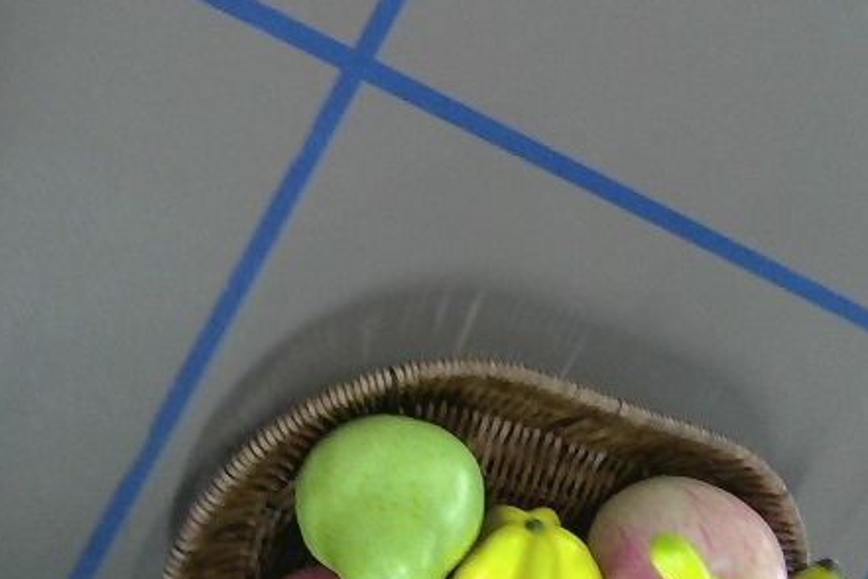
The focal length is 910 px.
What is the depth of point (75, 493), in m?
0.387
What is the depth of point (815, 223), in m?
0.437
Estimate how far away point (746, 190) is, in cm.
42.4
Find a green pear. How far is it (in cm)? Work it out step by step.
Position in the image: (388, 487)
Edge pixels: (324, 437), (454, 566)
Span in pixels = sqrt((454 - 324)**2 + (566 - 437)**2) = 183 px
Physical span ~ 7.1 cm
Depth = focal length * physical span / span in pixels = 910 * 7.1 / 183 = 35.3 cm
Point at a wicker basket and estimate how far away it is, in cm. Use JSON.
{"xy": [559, 444], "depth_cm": 42.4}
